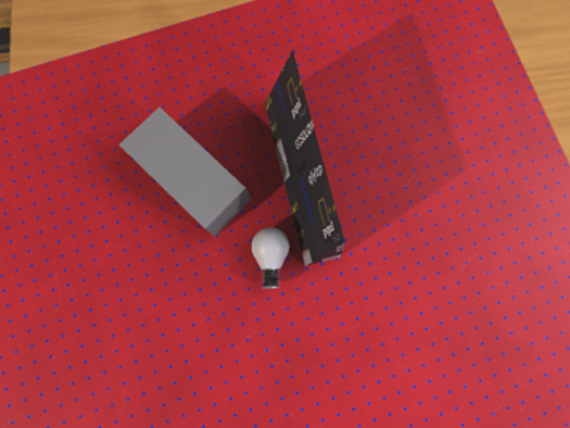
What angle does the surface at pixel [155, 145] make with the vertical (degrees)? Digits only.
90
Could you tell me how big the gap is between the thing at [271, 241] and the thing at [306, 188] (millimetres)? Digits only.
11
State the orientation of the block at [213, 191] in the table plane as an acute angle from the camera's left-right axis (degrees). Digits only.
44
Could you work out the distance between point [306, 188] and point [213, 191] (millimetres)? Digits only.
68
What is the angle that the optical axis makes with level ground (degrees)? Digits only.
79
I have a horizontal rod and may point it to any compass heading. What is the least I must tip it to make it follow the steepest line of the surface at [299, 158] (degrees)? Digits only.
71
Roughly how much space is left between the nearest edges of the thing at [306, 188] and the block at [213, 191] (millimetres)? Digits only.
28
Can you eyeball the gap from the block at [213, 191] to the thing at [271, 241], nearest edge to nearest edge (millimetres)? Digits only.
25
